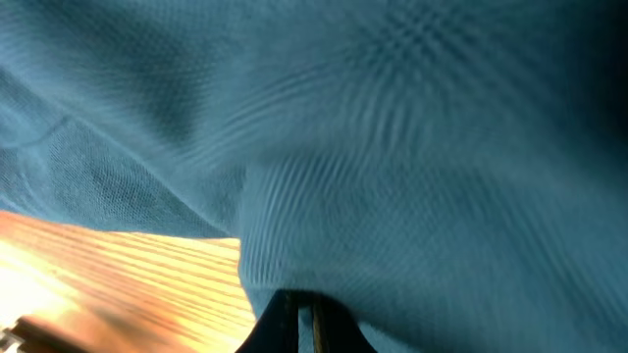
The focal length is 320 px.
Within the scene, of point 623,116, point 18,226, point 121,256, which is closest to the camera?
point 623,116

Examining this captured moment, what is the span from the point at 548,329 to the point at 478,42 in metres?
0.075

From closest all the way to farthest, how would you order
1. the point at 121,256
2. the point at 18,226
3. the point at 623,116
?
1. the point at 623,116
2. the point at 121,256
3. the point at 18,226

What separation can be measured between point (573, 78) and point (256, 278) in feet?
0.309

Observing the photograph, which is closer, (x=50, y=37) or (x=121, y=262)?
(x=50, y=37)

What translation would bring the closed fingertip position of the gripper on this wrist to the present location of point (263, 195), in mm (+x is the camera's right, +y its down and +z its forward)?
(-14, -29, 1)

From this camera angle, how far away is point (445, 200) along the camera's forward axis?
3.15 inches

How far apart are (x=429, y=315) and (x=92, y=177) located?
145mm

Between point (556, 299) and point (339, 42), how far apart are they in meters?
0.084

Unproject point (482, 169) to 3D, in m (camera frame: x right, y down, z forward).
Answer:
(0.040, -0.002, 0.075)

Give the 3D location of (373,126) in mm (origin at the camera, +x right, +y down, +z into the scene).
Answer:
(16, -12, 79)

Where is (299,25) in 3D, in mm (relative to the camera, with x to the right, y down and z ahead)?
(-3, -38, 79)

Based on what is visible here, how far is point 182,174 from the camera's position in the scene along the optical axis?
116 millimetres

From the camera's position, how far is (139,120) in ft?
0.365

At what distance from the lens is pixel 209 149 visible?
0.342 ft

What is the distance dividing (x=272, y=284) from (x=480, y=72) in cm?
7.9

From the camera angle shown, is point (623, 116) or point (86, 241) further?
point (86, 241)

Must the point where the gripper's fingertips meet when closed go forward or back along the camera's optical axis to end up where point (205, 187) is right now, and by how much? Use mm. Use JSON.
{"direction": "forward", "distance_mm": 19}

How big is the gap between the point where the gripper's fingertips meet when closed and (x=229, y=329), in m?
0.113

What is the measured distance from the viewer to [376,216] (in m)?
0.086

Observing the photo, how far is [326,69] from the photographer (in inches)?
3.16

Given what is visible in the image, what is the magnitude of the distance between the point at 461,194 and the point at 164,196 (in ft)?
0.366

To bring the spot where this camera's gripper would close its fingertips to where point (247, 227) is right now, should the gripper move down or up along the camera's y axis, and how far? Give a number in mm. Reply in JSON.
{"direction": "up", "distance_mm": 18}

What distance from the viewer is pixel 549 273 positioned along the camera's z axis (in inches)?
3.05

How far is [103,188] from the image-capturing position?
14.0 centimetres

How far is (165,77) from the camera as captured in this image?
0.335 feet

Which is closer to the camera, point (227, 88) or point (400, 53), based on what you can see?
point (400, 53)
